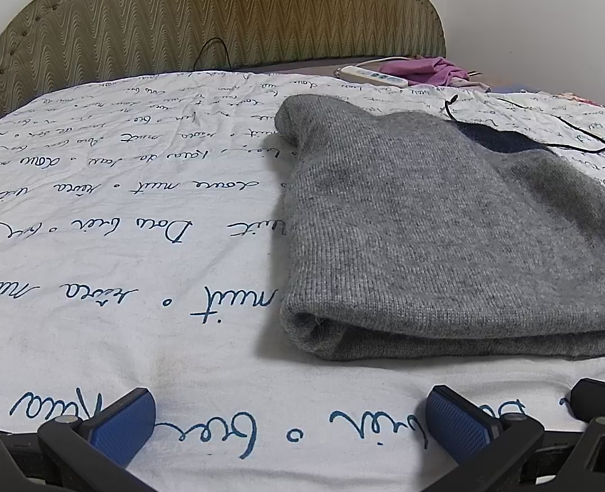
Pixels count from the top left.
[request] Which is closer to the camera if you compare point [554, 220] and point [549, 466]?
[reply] point [549, 466]
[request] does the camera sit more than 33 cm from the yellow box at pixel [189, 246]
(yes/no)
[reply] not in frame
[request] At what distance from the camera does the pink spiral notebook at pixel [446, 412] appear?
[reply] not in view
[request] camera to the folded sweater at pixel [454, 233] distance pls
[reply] 19.8 cm
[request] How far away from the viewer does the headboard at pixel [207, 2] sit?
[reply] 100.3 cm
